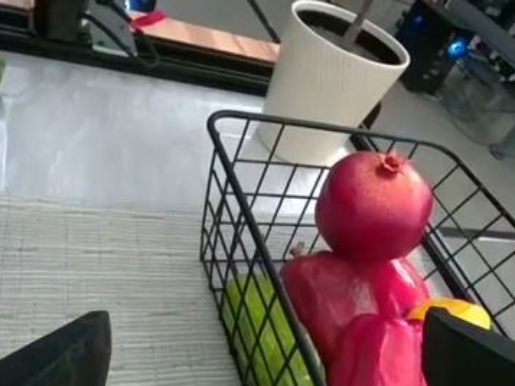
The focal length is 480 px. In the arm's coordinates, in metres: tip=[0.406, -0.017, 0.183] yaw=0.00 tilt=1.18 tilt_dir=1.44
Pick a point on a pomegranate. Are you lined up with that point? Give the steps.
Pomegranate: pixel (372, 209)
Going straight down, the gripper lands: below the image
Gap right in the image ≈ 0.107 m
Gap up in the image ≈ 0.175 m
Image right, in the arm's axes = (cos(yaw), sin(yaw)) = (cos(0.00), sin(0.00)) = (1.000, 0.000)
Image up, in the arm's axes = (-sin(yaw), cos(yaw)) = (0.000, 1.000)
Move = gap right × image right + gap up × image up = 0.107 × (1.000, 0.000) + 0.175 × (0.000, 1.000) = (0.107, 0.175) m
Goal = tip + move = (0.406, -0.017) + (0.107, 0.175) = (0.513, 0.158) m
Distance to move = √(0.107² + 0.175²) = 0.205 m
Lined up (within 0.02 m)? 0.205 ≥ 0.02, so no
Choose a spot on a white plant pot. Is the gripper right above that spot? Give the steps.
White plant pot: pixel (328, 87)
Going straight down, the gripper lands: below the image
Gap right in the image ≈ 0.107 m
Gap up in the image ≈ 0.365 m
Image right, in the arm's axes = (cos(yaw), sin(yaw)) = (cos(0.00), sin(0.00)) = (1.000, 0.000)
Image up, in the arm's axes = (-sin(yaw), cos(yaw)) = (0.000, 1.000)
Move = gap right × image right + gap up × image up = 0.107 × (1.000, 0.000) + 0.365 × (0.000, 1.000) = (0.107, 0.365) m
Goal = tip + move = (0.406, -0.017) + (0.107, 0.365) = (0.513, 0.348) m
Distance to move = √(0.107² + 0.365²) = 0.380 m
Lined up (within 0.02 m)? 0.380 ≥ 0.02, so no
